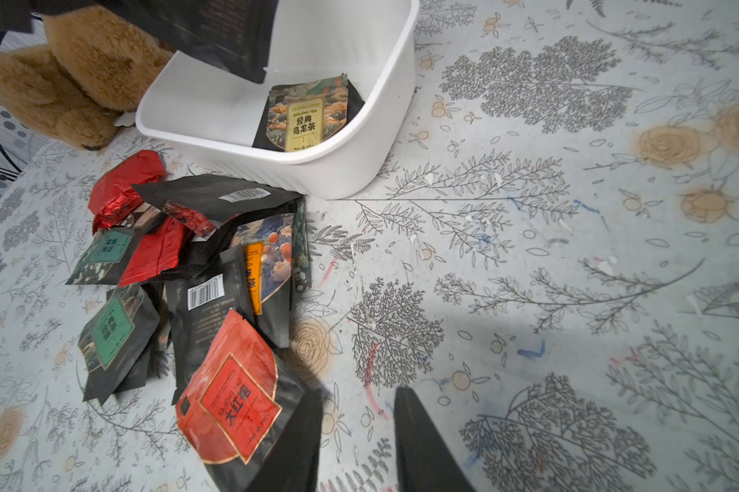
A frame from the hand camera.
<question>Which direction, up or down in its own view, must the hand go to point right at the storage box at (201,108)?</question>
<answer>up</answer>
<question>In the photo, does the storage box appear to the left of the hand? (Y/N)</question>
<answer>Y</answer>
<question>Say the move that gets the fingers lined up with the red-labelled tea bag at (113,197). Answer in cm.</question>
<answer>left: 25.9 cm, then up: 0.1 cm</answer>
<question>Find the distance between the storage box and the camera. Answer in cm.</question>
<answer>30.0 cm</answer>
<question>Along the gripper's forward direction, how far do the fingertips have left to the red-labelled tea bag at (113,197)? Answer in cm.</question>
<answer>21.6 cm</answer>
